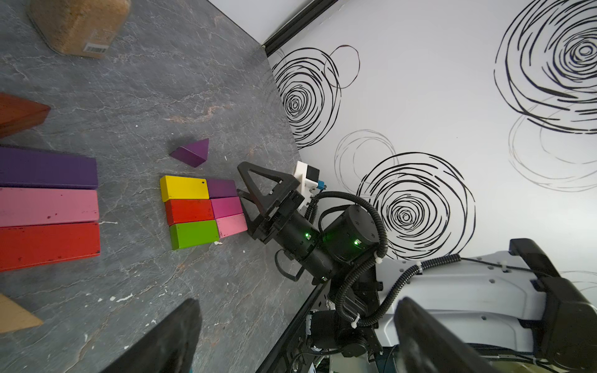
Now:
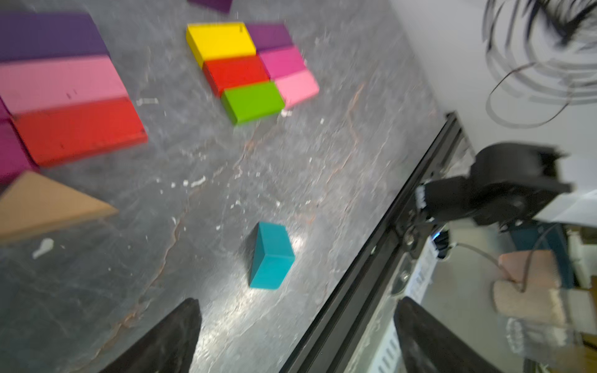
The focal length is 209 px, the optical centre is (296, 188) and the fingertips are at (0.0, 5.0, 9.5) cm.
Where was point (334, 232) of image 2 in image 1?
[232, 356]
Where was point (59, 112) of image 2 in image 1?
[32, 228]
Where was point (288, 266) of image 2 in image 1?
out of view
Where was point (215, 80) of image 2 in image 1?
[173, 215]
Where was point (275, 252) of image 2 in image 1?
out of view
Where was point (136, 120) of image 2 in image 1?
[95, 242]
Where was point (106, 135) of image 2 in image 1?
[63, 252]
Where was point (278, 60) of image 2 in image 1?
[223, 205]
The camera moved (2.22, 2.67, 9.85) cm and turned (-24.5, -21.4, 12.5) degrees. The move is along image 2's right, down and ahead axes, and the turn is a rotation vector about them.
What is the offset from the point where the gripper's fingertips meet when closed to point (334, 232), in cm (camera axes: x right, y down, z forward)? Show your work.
In image 1: (232, 356)
Lens distortion: small
With the camera's turn undone = (232, 356) rotated by (24.5, 21.4, -12.5) degrees = (338, 240)
Parallax in y = 240 - 232 = 8 px, too small to triangulate
Depth by eye ~ 25.5 cm
Right of the camera ~ 4.7 cm
Down from the camera ~ 5.0 cm
From the fingertips = (right, down, depth) - fingertips = (4.7, 5.0, 25.5) - (0.0, 5.0, 9.5) = (4.7, 0.0, 16.0) cm
Between the fingers? no
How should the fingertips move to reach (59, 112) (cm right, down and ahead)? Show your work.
In image 1: (32, 228)
Lens distortion: small
With the camera's turn undone = (32, 228) rotated by (24.5, 21.4, -12.5) degrees = (179, 172)
Parallax in x = 179 - 59 = 120 px
Pixels from centre = 179 - 296 = -117 px
Depth = (focal length * move right - pixels from centre * move ahead) / parallax = (209 * 2.22 - (-117) * 9.85) / 120 = (463.98 - (-1152.45)) / 120 = 1616.43 / 120 = 13.5 cm
Right of the camera ~ -15.4 cm
Down from the camera ~ -4.6 cm
From the fingertips = (right, down, depth) - fingertips = (-15.4, -4.6, 13.5) - (0.0, 5.0, 9.5) = (-15.4, -9.6, 4.0) cm
Between the fingers? no
